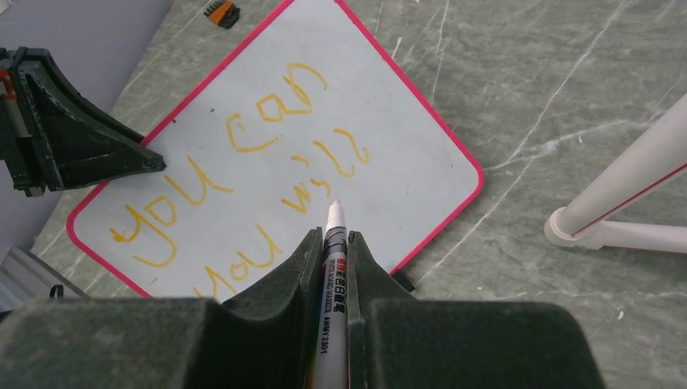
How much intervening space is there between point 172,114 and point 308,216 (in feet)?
0.543

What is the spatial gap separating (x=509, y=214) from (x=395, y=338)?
0.402 m

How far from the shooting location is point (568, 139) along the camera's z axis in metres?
0.398

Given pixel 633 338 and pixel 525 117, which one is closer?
pixel 633 338

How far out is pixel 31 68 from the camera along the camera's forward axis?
253mm

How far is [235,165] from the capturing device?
1.155ft

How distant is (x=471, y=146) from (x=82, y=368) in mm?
442

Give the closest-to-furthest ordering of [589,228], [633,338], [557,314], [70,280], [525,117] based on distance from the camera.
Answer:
[557,314], [589,228], [633,338], [525,117], [70,280]

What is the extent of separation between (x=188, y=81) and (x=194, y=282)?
40.7 centimetres

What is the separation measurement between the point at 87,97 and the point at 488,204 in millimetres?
731

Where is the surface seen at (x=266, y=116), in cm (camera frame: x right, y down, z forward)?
(-8.2, -7.5, 34.4)

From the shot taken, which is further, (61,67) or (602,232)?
(61,67)

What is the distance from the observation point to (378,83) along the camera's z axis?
352 mm

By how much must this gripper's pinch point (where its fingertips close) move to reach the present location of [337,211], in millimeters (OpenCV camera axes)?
(0, -10, 21)

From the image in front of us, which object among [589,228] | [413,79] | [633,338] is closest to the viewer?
[589,228]

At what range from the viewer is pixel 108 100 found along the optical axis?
69.3cm

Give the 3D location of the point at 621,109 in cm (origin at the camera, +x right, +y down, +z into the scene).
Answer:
(30.5, -9.4, 39.0)

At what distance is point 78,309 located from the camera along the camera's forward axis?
34 mm

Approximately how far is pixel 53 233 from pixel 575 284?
80.6 centimetres

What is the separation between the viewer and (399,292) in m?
0.083

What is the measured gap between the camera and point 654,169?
0.549 feet

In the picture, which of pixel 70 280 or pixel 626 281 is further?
pixel 70 280

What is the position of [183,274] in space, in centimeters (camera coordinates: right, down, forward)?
(-17.4, 8.5, 36.6)

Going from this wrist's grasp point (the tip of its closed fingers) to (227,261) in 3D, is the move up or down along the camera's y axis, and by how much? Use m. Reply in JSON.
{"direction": "down", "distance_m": 0.054}

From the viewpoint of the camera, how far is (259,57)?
1.090 ft

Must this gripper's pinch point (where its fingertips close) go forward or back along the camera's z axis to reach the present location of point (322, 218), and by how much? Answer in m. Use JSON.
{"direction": "forward", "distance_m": 0.229}

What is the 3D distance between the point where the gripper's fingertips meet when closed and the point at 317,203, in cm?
22.9
